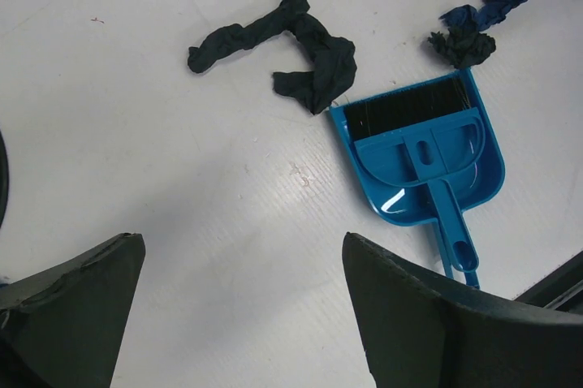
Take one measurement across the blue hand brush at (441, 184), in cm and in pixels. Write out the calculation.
Actual span ~ 10.9 cm
Edge pixels: (374, 209), (502, 162)
Span in the image = sqrt((502 - 374)**2 + (209 - 162)**2) = 136 px
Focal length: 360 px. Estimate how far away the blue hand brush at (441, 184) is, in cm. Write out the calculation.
Depth = focal length * actual span / span in the image = 360 * 10.9 / 136 = 28.9 cm
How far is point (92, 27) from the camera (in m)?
0.304
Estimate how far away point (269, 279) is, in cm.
30.5
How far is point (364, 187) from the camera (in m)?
0.288
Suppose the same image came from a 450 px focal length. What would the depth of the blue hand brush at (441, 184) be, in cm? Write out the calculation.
Depth = focal length * actual span / span in the image = 450 * 10.9 / 136 = 36.1 cm
